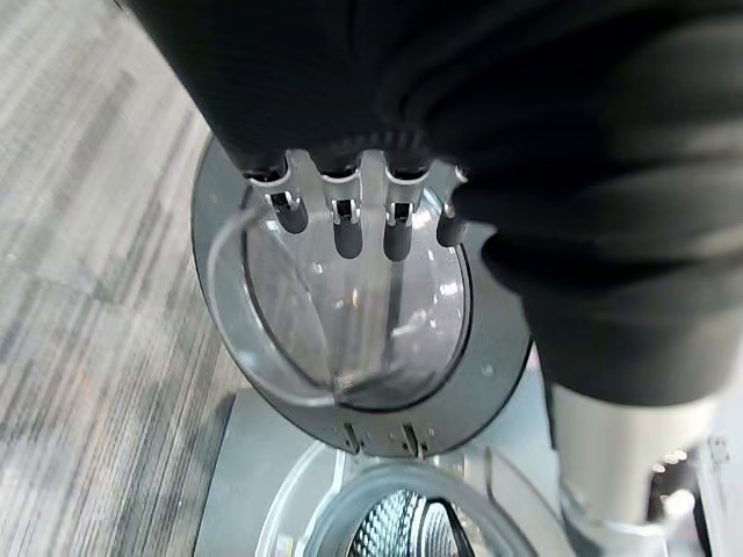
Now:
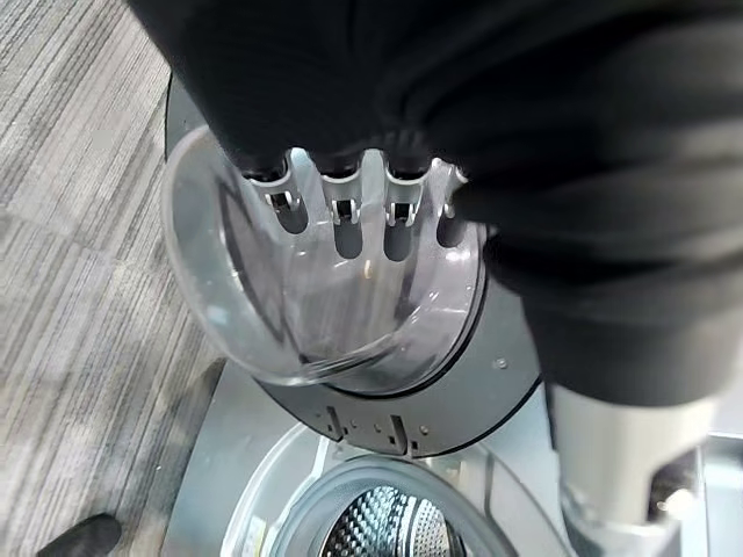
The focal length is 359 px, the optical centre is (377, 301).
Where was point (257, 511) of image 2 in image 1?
[282, 529]
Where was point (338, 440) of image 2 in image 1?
[355, 453]
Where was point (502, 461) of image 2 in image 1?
[498, 452]
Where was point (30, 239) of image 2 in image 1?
[58, 298]
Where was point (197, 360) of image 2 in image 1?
[209, 397]
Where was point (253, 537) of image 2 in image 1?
[281, 554]
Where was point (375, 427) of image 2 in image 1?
[389, 436]
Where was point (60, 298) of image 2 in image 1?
[86, 350]
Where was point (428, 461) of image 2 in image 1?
[436, 460]
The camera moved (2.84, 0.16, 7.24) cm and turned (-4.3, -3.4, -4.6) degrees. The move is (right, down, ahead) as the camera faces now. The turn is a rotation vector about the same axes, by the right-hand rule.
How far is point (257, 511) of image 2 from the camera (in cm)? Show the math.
Same point in image 1: (282, 529)
Lens distortion: small
Without the rotation = (282, 529) rotated by (4.3, 3.4, 4.6) degrees = (292, 483)
Parallax in x = 292 − 257 = 35 px
Pixels from centre = 292 − 377 = -85 px
Depth = (focal length × move right − pixels from centre × move ahead) ÷ parallax = (359 × 2.84 − (-85) × 7.24) ÷ 35 = (1019.56 − (-615.4)) ÷ 35 = 1634.96 ÷ 35 = 46.7 cm
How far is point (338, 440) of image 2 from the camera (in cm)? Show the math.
Same point in image 1: (355, 453)
Lens distortion: small
Without the rotation = (355, 453) rotated by (4.3, 3.4, 4.6) degrees = (366, 420)
Parallax in x = 366 − 338 = 28 px
Pixels from centre = 366 − 377 = -11 px
Depth = (focal length × move right − pixels from centre × move ahead) ÷ parallax = (359 × 2.84 − (-11) × 7.24) ÷ 28 = (1019.56 − (-79.64)) ÷ 28 = 1099.2 ÷ 28 = 39.3 cm
